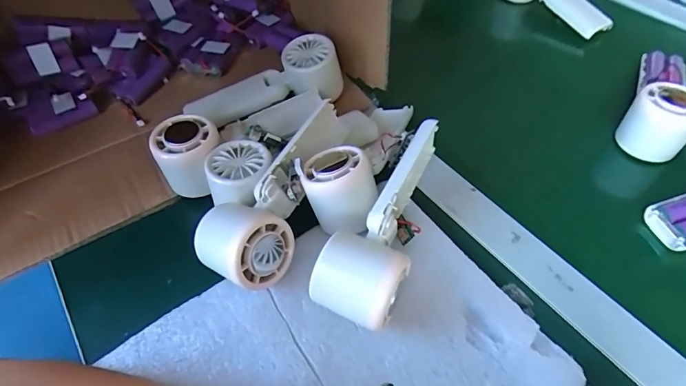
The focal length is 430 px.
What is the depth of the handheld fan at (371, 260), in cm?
32.6
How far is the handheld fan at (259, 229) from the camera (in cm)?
33.9
